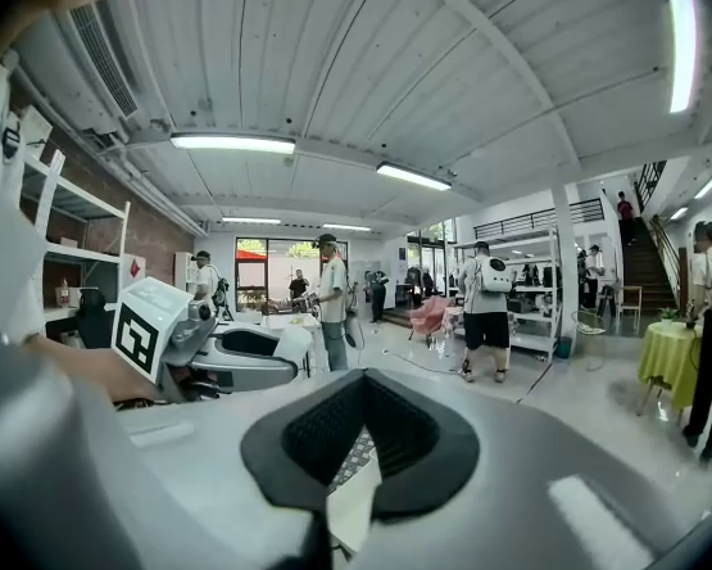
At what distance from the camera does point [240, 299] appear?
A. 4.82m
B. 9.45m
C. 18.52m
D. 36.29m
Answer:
A
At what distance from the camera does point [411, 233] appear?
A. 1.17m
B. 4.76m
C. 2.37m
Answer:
B
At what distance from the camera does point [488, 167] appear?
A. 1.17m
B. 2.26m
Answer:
B
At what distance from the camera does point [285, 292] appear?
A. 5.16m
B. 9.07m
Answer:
A
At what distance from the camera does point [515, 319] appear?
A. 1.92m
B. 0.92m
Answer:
A
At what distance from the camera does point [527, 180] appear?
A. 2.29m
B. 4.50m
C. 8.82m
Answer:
A
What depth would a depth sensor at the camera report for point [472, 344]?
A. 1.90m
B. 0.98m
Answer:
A
